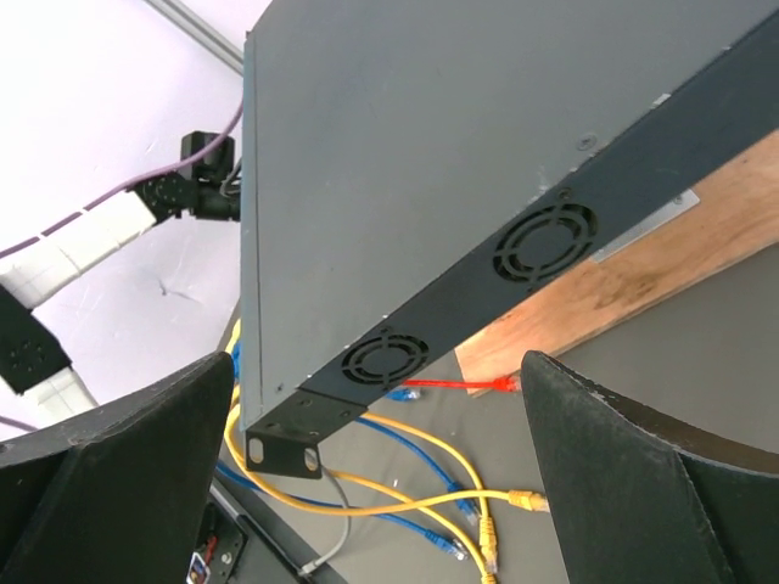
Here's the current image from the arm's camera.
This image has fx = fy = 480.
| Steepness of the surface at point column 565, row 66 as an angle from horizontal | 3 deg |
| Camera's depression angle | 40 deg |
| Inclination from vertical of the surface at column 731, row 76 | 0 deg |
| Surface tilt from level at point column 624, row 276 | 1 deg |
